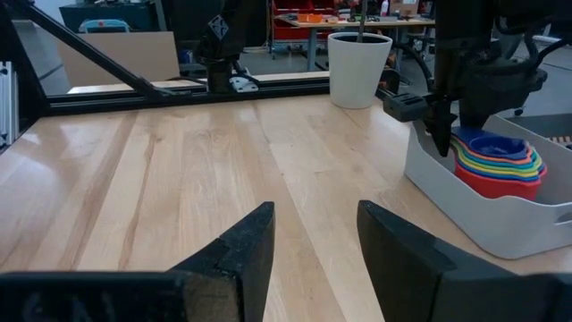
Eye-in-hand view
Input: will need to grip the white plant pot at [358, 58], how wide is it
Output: 107 mm
